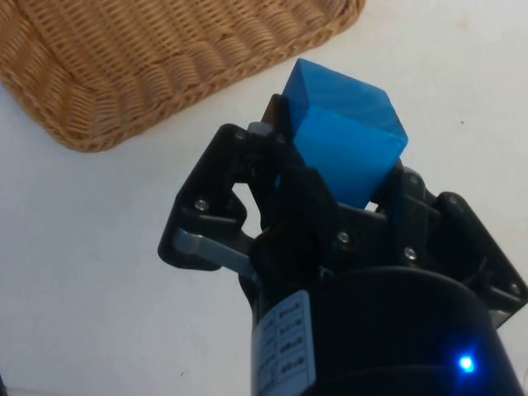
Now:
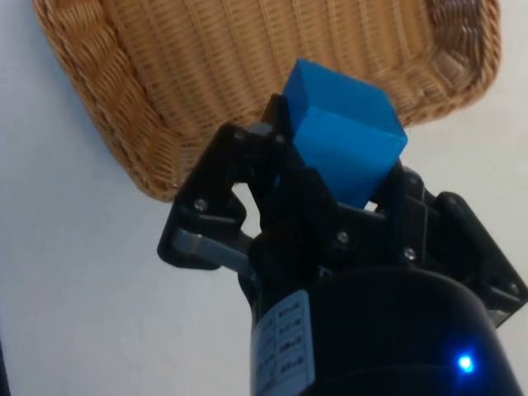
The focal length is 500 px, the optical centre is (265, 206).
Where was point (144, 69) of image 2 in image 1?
[48, 31]
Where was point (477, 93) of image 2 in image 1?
[351, 15]
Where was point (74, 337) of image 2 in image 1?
[40, 295]
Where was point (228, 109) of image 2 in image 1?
[133, 60]
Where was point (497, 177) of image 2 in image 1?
[405, 100]
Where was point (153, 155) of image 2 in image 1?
[67, 110]
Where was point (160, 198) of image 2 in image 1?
[78, 148]
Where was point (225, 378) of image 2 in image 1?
[189, 320]
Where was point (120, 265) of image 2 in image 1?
[67, 222]
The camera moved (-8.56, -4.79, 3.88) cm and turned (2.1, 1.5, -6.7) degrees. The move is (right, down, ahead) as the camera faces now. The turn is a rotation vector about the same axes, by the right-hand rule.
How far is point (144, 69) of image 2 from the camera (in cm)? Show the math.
Same point in image 1: (48, 31)
Lens distortion: small
Without the rotation = (48, 31) rotated by (-2.1, -1.5, 6.7) degrees = (56, 25)
Disparity in x = 56 - 144 = -88 px
Pixels from centre = 56 - 265 = -209 px
Depth = (focal length · move right - pixels from centre · move ahead) / disparity = (500 · (-8.56) - (-209) · 3.88) / (-88) = (-4280 - (-810.92)) / (-88) = -3469.08 / (-88) = 39.4 cm
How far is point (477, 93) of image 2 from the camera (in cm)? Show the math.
Same point in image 1: (351, 15)
Lens distortion: small
Without the rotation = (351, 15) rotated by (-2.1, -1.5, 6.7) degrees = (357, 47)
Disparity in x = 357 - 477 = -120 px
Pixels from centre = 357 - 265 = 92 px
Depth = (focal length · move right - pixels from centre · move ahead) / disparity = (500 · (-8.56) - 92 · 3.88) / (-120) = (-4280 - 356.96) / (-120) = -4636.96 / (-120) = 38.6 cm
